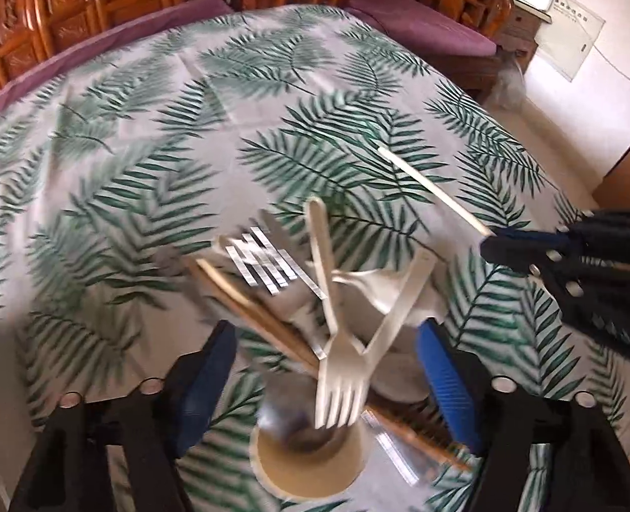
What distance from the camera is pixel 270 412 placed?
0.136 m

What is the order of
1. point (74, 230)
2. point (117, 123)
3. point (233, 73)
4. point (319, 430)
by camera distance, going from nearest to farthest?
1. point (319, 430)
2. point (74, 230)
3. point (117, 123)
4. point (233, 73)

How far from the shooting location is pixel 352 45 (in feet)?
1.183

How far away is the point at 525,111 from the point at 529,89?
0.436 ft

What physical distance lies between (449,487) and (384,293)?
13.0 cm

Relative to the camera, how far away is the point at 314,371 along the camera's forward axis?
0.159 m

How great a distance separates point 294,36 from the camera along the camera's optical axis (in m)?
0.359

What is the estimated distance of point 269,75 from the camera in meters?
0.299

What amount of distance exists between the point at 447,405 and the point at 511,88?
5.538 feet

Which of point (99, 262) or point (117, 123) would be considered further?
point (117, 123)

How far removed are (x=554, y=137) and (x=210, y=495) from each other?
5.931 ft

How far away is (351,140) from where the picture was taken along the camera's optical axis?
0.253 metres

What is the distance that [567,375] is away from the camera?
16.6 cm

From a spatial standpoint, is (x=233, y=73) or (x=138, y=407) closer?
(x=138, y=407)

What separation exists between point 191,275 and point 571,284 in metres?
0.209

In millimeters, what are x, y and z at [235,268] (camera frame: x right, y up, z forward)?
(-50, -8, 189)

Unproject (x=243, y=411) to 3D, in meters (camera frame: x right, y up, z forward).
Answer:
(-0.039, -0.084, 0.150)

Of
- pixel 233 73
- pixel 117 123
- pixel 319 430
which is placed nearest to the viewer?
pixel 319 430

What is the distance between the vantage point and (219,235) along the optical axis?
7.76 inches

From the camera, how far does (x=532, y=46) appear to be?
98.2cm

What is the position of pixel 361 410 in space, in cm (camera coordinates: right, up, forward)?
(2.3, -7.7, 14.0)

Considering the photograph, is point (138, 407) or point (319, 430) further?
point (319, 430)

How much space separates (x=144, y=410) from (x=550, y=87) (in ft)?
5.972
